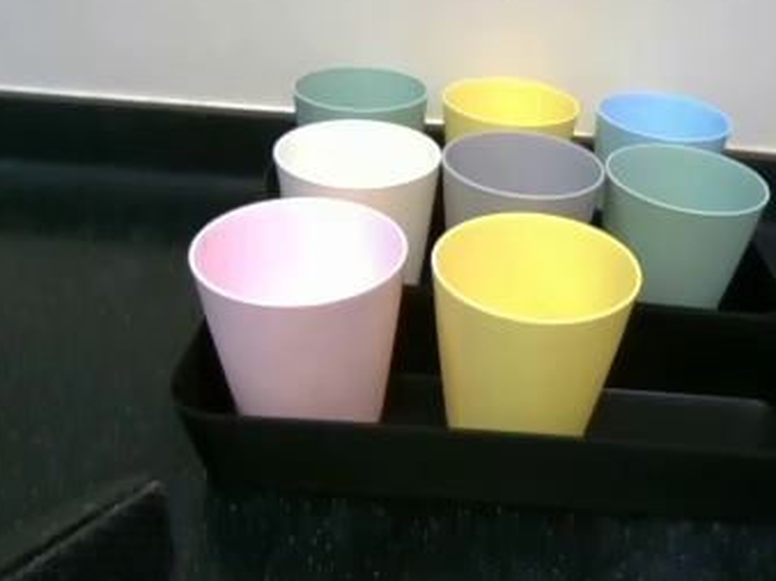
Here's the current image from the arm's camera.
Q1. Given a maximum jaw aperture of 8 centimetres, is the yellow cup near (538, 279) too wide to be grasped between the jaws? (Y/N)
A1. N

Q2. I need the pink cup near (295, 258) at the black tray near (772, 421). Do I move it left or right in the picture?
A2. Right

Q3. In image coordinates, must the yellow cup near (538, 279) move up or down to reach the black tray near (772, 421)?
A3. Down

Q4. Taking the pink cup near (295, 258) as the reference point, is the yellow cup near (538, 279) to the right or to the left in the picture?
A4. Right

Q5. Starting from the pink cup near (295, 258), which way in the image do you go to reach the black tray near (772, 421): up or down?
A5. Down

